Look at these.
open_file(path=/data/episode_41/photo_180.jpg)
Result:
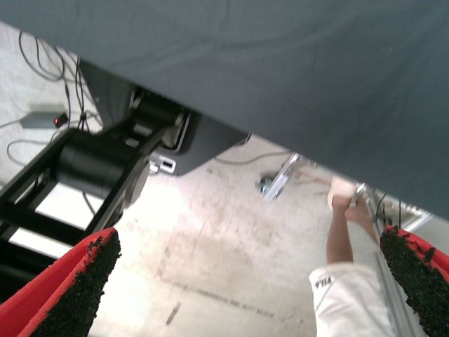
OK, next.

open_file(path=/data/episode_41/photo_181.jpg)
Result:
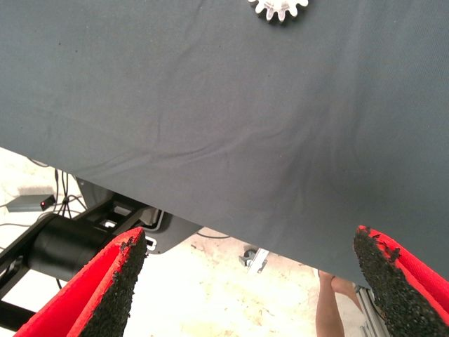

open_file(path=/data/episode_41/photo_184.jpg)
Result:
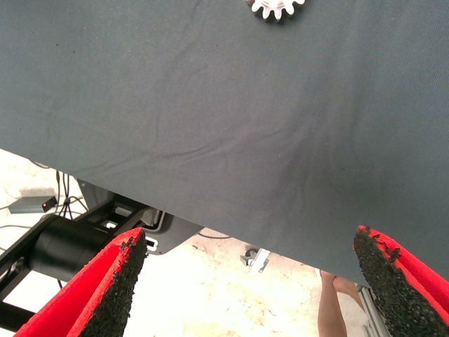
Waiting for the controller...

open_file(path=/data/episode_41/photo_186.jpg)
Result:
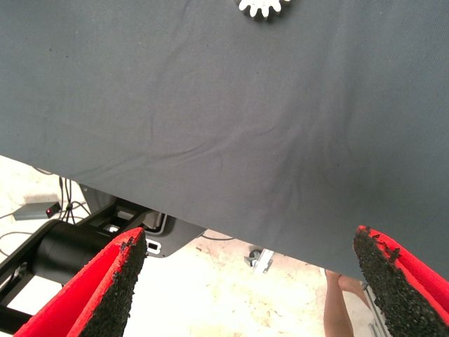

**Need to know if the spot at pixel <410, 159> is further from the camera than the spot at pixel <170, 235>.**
No.

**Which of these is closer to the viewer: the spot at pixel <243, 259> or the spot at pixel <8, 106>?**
The spot at pixel <8, 106>.

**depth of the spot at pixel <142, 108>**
27.3 centimeters.

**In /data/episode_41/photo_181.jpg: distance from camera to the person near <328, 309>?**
114.8 centimeters.

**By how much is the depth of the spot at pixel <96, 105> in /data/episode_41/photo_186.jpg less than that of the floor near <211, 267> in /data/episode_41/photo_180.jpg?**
154.0 centimeters.

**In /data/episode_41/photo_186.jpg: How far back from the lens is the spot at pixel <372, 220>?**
29.7 centimeters.

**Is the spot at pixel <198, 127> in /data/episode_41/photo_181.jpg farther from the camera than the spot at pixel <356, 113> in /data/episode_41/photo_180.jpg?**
Yes.

